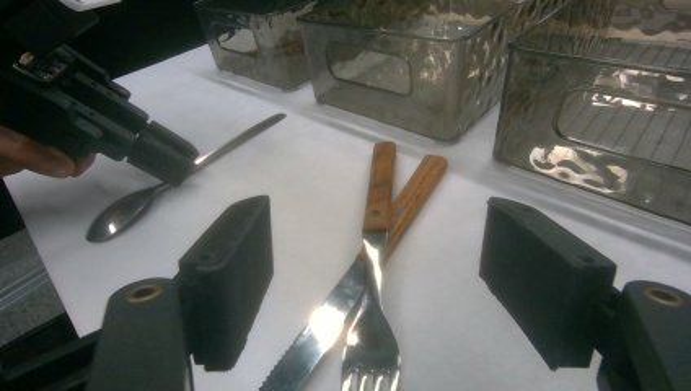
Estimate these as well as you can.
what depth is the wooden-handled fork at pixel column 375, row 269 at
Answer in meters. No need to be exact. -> 0.18
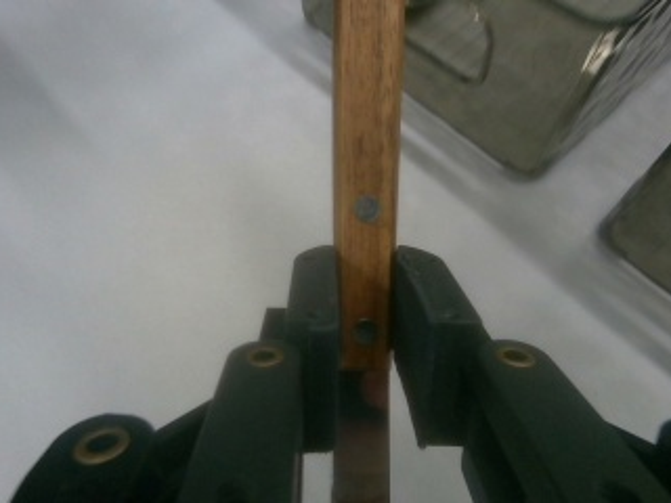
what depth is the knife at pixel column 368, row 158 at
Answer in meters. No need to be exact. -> 0.08
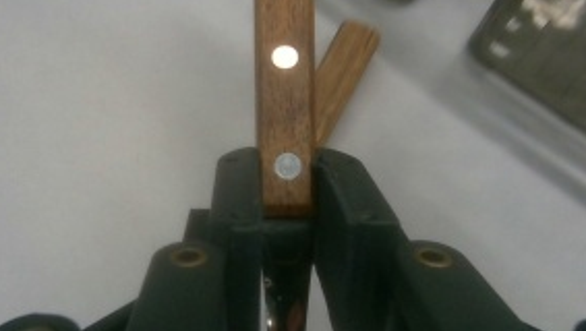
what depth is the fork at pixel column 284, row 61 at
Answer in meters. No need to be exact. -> 0.09
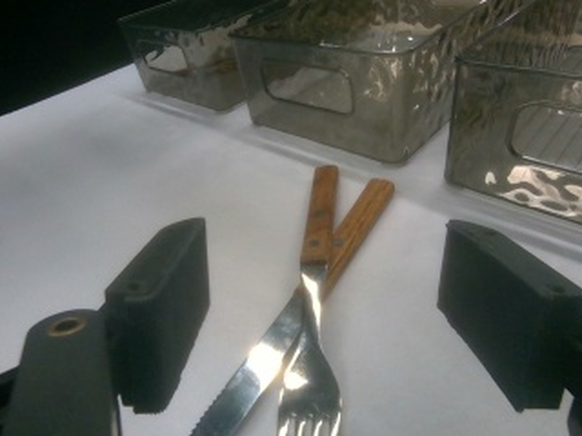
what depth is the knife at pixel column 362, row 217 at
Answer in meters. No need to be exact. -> 0.22
